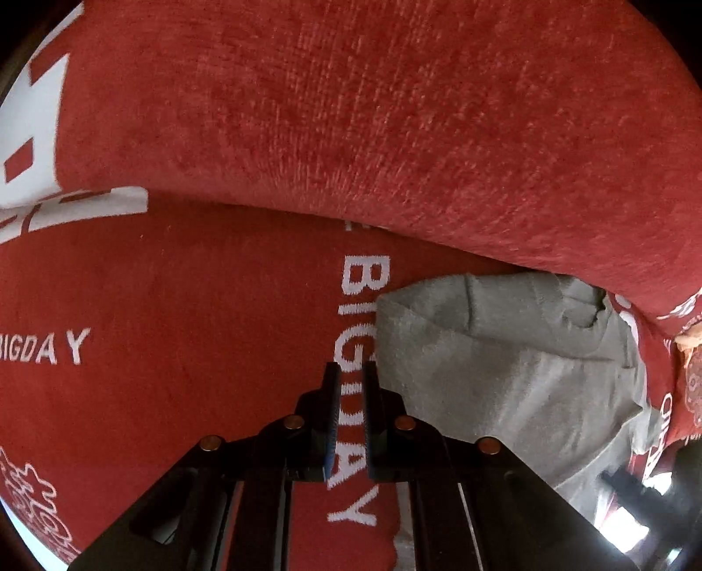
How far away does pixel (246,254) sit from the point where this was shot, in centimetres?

Approximately 16.3 cm.

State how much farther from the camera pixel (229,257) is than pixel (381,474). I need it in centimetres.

Around 8.9 cm deeper.

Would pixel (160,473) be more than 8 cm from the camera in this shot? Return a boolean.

true

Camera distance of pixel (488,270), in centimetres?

Close to 19.8 cm.

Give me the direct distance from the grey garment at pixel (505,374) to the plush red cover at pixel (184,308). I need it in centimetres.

Approximately 22.1 cm.

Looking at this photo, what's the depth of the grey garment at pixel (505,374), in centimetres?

It's 16.7 cm away.

